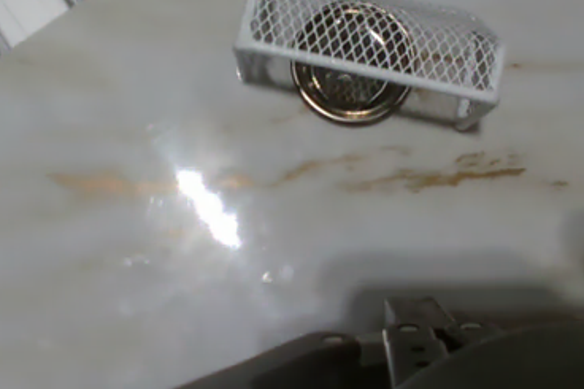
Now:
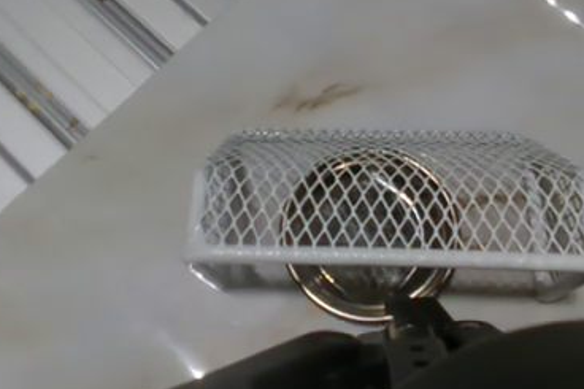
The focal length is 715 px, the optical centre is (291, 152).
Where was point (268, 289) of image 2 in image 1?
[275, 88]
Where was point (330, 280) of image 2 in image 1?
[320, 90]
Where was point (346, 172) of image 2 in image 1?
[343, 17]
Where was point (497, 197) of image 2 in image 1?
[446, 58]
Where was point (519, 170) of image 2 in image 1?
[466, 40]
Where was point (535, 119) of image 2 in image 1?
[487, 6]
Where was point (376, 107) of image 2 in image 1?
out of view
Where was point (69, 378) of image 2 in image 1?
[128, 119]
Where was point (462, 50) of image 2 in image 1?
out of view
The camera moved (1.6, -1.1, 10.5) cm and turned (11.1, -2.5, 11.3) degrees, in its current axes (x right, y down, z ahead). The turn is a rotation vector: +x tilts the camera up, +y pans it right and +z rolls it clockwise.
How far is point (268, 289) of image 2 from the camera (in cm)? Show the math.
In image 1: (275, 88)
Lens distortion: small
Without the rotation = (275, 88) rotated by (-11.1, 2.5, -11.3) degrees = (308, 227)
Shift in y = 227 - 289 = -62 px
Pixels from centre = 227 - 152 = 75 px
Depth = (focal length × move down - pixels from centre × move ahead) / shift = (715 × (-1.1) - 75 × 10.5) / (-62) = (-786.5 - 787.5) / (-62) = -1574 / (-62) = 25.4 cm
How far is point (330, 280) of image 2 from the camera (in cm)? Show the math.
In image 1: (320, 90)
Lens distortion: small
Without the rotation = (320, 90) rotated by (-11.1, 2.5, -11.3) degrees = (352, 220)
Shift in y = 220 - 280 = -60 px
Pixels from centre = 220 - 152 = 68 px
Depth = (focal length × move down - pixels from centre × move ahead) / shift = (715 × (-1.1) - 68 × 10.5) / (-60) = (-786.5 - 714) / (-60) = -1500.5 / (-60) = 25.0 cm
